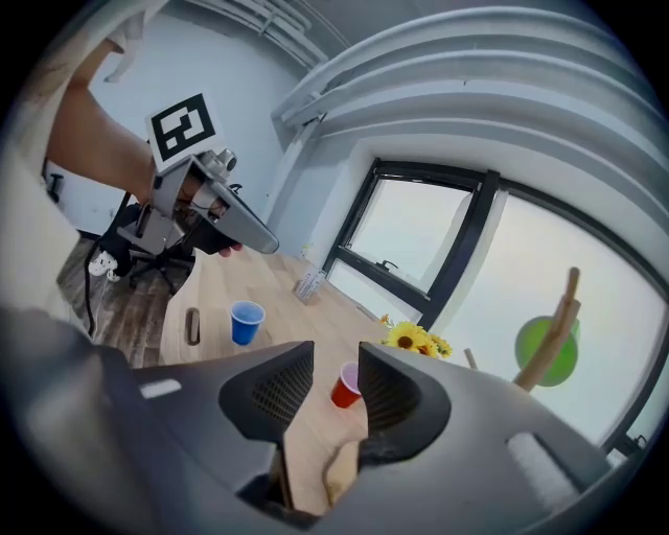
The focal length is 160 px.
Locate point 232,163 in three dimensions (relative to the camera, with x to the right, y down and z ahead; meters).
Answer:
(-0.127, -0.123, 0.152)

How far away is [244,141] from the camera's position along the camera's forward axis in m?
1.34

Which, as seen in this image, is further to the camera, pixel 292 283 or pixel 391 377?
pixel 292 283

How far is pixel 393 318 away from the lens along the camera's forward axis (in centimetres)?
98.6

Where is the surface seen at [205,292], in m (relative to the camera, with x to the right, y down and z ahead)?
(-0.379, 0.078, 0.375)

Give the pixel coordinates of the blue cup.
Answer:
(246, 321)

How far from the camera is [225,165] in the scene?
13.9 cm

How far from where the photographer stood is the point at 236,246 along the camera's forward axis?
0.18 m

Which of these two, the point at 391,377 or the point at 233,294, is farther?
the point at 233,294

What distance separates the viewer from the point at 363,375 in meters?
0.10

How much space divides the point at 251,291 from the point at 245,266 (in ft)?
0.65

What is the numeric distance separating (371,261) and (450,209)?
2.171 feet

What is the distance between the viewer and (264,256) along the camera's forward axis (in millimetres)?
878

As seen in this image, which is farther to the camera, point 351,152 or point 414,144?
point 351,152

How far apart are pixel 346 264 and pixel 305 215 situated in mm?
551

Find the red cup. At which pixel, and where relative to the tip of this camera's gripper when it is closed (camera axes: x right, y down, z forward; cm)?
[345,389], offset (2.2, 16.6, 12.9)

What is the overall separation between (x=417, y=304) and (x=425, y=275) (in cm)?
20.2

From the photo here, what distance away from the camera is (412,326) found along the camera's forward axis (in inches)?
14.37

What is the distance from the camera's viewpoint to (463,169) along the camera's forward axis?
0.75m
